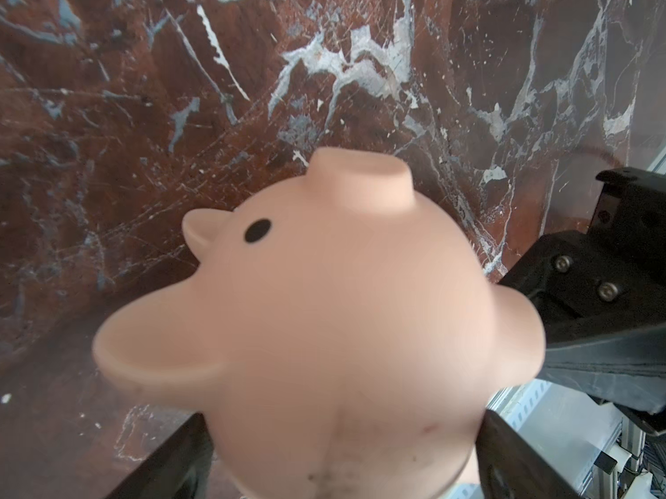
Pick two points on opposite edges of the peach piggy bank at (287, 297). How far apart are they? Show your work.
True size ≈ 11.7 cm
Opposite edges: (188, 213), (470, 451)
Apparent size = sqrt((470 - 188)^2 + (451 - 213)^2) = 369 px
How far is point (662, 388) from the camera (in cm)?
11.5
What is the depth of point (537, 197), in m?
0.26
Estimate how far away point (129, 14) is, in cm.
10.0
